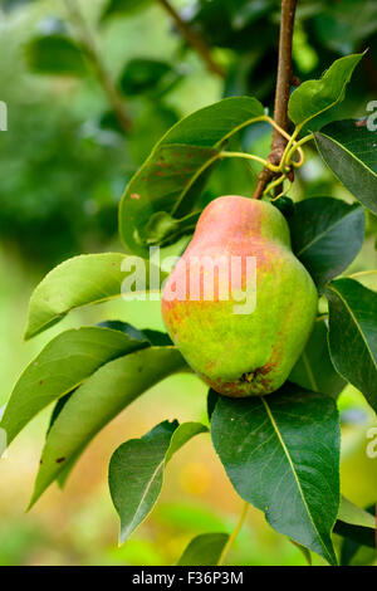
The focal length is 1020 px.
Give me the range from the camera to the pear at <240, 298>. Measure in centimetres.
It's 44.5 centimetres away.
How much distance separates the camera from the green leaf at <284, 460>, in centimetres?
I'd say 45.3 centimetres.
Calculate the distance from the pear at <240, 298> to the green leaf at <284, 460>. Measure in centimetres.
Best guess: 7.5 centimetres.
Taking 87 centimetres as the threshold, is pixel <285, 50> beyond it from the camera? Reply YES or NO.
NO
